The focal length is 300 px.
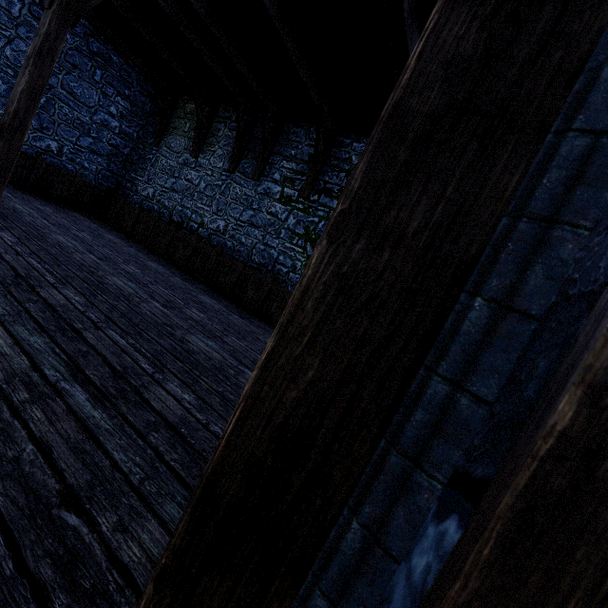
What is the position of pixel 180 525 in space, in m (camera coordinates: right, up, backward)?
(-0.41, -0.75, -1.02)

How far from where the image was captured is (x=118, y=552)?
1282 millimetres

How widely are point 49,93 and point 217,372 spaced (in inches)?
410

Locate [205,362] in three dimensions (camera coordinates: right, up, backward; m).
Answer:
(-1.14, -0.68, -3.52)

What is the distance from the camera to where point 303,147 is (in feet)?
26.3

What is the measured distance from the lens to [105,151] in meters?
10.2

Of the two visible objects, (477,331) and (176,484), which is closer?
(477,331)

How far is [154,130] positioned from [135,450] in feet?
37.9

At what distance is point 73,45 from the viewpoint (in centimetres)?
847

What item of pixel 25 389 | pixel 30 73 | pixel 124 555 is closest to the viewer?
pixel 124 555

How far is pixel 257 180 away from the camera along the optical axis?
8414 millimetres

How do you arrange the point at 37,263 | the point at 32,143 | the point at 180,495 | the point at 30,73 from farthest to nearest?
the point at 32,143 > the point at 30,73 > the point at 37,263 > the point at 180,495

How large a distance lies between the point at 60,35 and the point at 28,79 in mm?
886

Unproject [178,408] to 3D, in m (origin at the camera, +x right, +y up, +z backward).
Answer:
(-1.00, -0.84, -2.42)

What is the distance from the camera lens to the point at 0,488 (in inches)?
51.0

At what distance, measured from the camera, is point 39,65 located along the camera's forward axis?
4.86 m

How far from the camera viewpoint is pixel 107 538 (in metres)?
1.32

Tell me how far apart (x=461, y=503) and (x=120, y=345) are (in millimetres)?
3159

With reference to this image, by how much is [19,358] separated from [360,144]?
24.7 feet

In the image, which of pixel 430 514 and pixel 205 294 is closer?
pixel 430 514

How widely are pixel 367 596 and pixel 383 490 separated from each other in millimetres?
193

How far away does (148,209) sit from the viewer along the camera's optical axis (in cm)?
1027

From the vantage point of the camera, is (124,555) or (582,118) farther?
(124,555)
